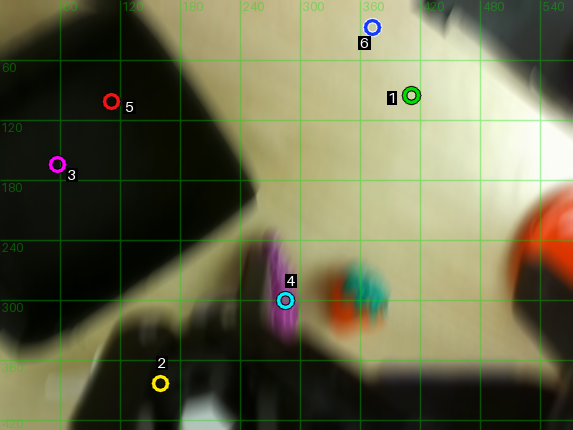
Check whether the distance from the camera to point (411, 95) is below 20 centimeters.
nope
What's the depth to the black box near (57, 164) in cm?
30 centimeters
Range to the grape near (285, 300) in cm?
32 centimeters
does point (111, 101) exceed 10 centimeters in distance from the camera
yep
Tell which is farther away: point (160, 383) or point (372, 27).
point (372, 27)
